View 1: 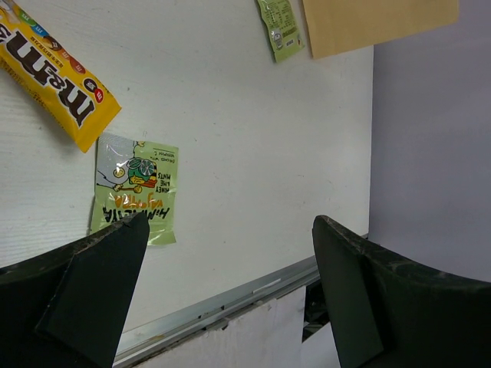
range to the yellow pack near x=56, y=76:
227 millimeters
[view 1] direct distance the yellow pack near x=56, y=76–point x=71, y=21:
63 millimeters
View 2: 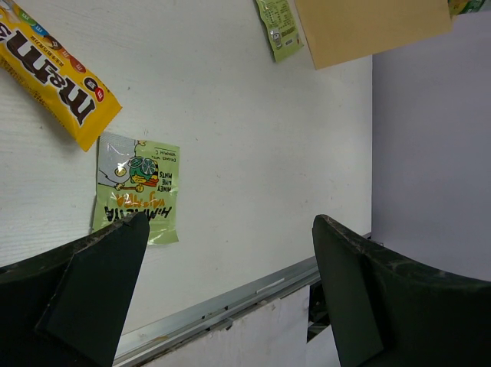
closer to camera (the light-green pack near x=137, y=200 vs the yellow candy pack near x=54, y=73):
The yellow candy pack
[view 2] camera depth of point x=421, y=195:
758 millimeters
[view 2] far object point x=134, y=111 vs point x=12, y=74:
Point x=134, y=111
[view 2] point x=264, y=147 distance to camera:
452 millimeters
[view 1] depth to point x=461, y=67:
690 millimeters
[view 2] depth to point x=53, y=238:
249 millimeters
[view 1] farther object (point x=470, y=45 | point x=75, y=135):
Point x=470, y=45
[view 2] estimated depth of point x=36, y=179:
239 millimeters
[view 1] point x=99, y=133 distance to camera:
265 millimeters
